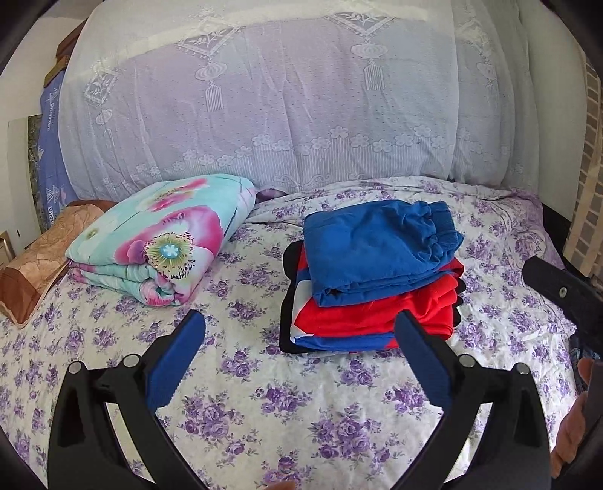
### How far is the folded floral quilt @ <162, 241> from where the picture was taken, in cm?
35.5 cm.

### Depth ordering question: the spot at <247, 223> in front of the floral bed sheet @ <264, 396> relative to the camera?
No.

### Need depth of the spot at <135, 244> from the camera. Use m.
0.341 m.

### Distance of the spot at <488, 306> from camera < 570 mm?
Yes.

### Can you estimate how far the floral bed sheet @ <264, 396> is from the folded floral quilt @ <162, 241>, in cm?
29.7 cm.

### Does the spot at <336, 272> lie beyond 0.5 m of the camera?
No.

